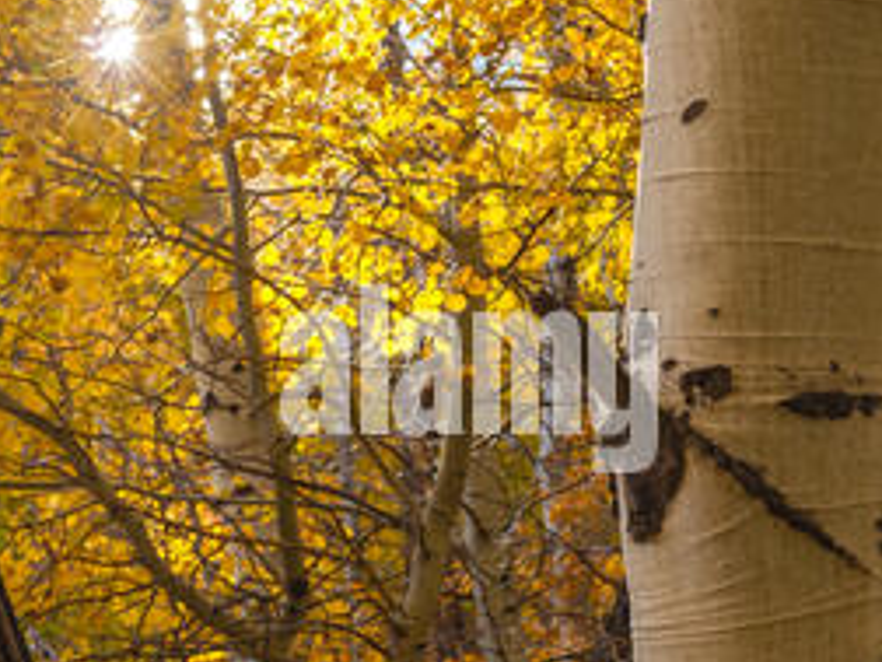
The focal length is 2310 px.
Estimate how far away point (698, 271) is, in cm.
191.9
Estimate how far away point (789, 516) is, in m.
1.860
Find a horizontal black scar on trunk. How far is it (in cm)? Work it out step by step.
Location: (740, 471)
Edges: (624, 478), (866, 569)
Apparent size = sqrt((866 - 624)^2 + (569 - 478)^2) = 259 px
Real size: about 21.5 cm
Distance from the camera = focal length * real size / apparent size = 2310 * 21.5 / 259 = 191.8 cm
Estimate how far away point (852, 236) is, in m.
1.878
